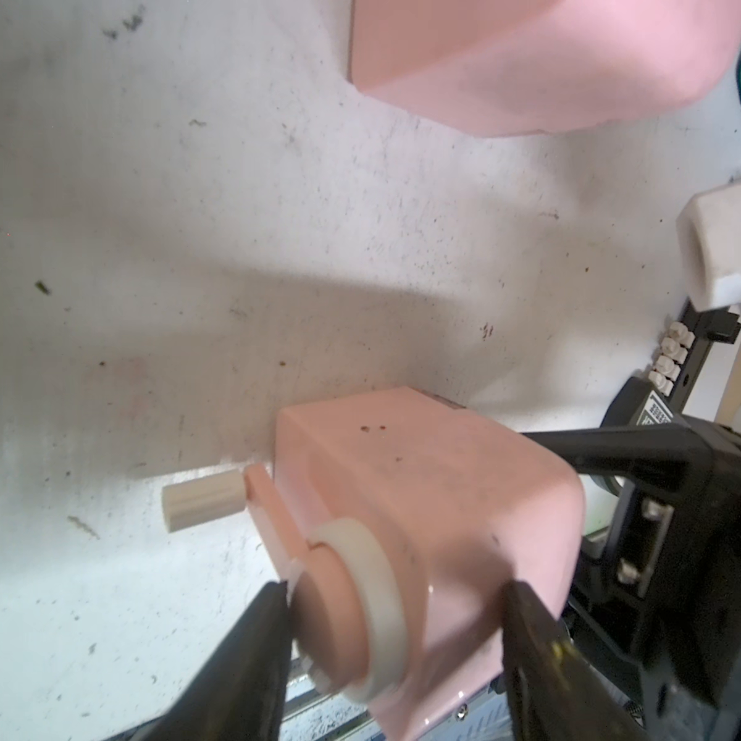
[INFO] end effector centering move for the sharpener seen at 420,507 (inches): 0 to the right; 1 up
